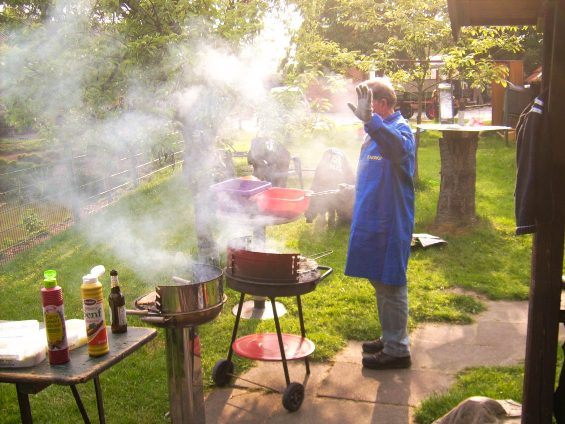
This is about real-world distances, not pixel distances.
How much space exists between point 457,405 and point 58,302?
251 centimetres

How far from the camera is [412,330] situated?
4.71 meters

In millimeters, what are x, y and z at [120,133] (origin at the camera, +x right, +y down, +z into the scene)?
(-1321, -641, 4102)

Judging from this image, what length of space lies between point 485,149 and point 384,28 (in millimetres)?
8309

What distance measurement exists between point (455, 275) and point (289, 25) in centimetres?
364

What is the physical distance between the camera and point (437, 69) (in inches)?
479

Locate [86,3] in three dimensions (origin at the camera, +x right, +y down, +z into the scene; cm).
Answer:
(-154, -164, 396)

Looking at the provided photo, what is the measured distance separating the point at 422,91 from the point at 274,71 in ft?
18.6

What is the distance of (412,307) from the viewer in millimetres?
5141

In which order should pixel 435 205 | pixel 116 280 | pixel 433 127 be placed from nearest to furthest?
pixel 116 280
pixel 433 127
pixel 435 205

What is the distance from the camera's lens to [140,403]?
142 inches

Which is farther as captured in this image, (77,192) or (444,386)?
(77,192)

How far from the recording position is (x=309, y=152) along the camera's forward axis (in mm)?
14969

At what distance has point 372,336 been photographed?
4.55 m

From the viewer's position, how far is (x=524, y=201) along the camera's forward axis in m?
2.56

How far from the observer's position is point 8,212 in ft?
23.5

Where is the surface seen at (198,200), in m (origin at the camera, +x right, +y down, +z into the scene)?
(-0.88, -0.12, 5.29)

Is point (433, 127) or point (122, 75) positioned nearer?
point (122, 75)

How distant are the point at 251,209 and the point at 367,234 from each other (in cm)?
170

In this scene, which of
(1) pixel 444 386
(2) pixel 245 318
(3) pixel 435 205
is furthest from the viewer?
(3) pixel 435 205

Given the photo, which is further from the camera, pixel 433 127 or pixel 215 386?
pixel 433 127

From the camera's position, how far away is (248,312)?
5.23m

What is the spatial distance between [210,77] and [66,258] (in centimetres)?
396
